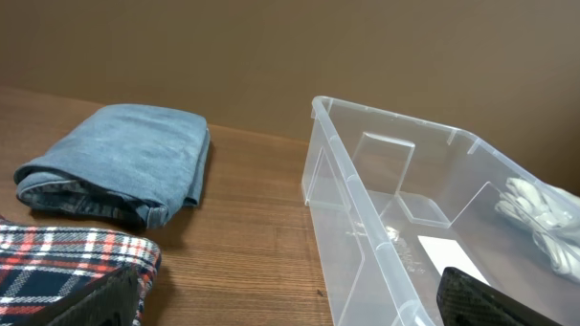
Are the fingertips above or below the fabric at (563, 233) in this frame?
The fingertips appear below the fabric at (563, 233) in the frame.
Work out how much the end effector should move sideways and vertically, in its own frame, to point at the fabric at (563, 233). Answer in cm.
Go 30.0 cm right and 13.7 cm down.
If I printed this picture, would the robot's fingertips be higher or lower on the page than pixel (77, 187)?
The robot's fingertips are lower in the picture.
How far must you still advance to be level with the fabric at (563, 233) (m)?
0.204 m along the approach axis.
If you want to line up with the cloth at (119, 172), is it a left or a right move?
My answer: left.
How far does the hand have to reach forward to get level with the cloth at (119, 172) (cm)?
21.9 cm forward.
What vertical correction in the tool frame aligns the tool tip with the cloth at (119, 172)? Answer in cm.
You'd move 7.0 cm down.
